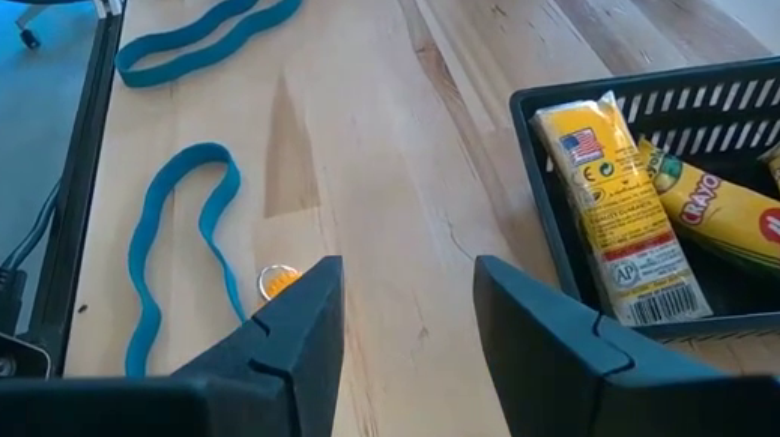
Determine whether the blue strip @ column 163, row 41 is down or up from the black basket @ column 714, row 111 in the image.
up
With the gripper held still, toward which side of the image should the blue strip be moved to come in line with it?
right
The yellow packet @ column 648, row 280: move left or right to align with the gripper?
left
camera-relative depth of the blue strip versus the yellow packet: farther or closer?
farther
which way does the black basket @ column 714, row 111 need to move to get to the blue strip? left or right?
left
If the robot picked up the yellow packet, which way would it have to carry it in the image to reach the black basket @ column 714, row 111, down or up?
up
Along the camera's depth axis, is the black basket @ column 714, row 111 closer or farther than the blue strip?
closer
